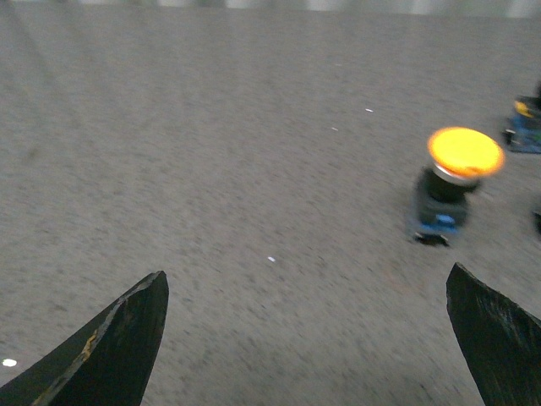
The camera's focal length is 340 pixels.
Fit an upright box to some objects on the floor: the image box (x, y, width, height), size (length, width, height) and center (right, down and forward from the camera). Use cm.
small blue black robot: [407, 164, 73, 81]; [3.8, 1.7, 6.2]; [11.3, 0.5, 23.0] cm

